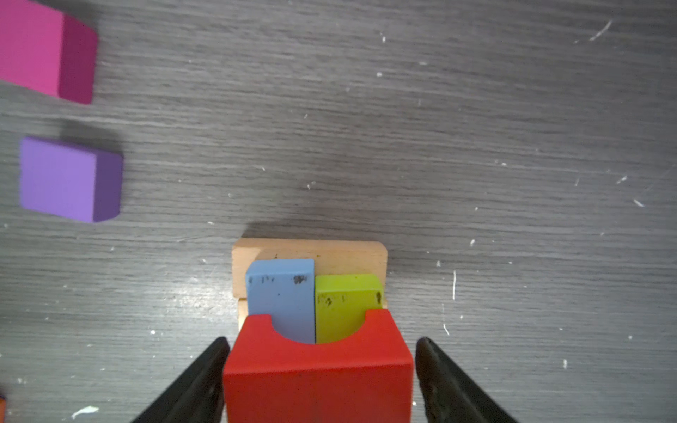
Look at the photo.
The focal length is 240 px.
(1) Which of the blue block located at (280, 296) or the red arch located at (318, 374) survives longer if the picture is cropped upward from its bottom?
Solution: the blue block
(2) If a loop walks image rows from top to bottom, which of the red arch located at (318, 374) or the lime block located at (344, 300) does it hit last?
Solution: the red arch
